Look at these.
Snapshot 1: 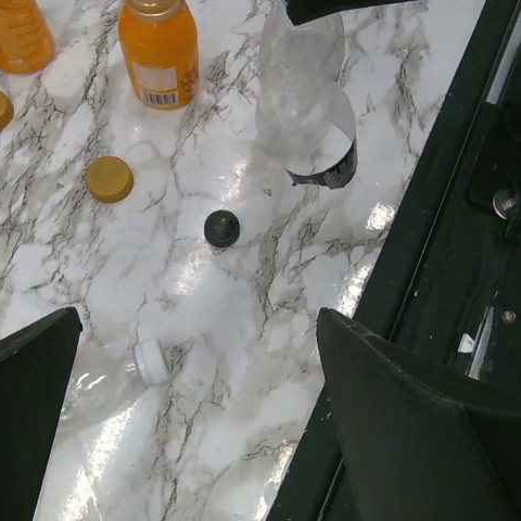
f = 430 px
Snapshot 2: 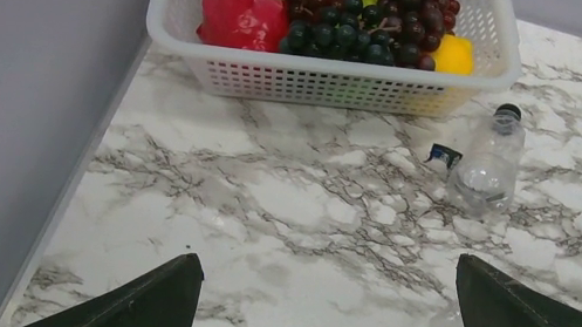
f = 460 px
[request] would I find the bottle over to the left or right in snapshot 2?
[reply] Right.
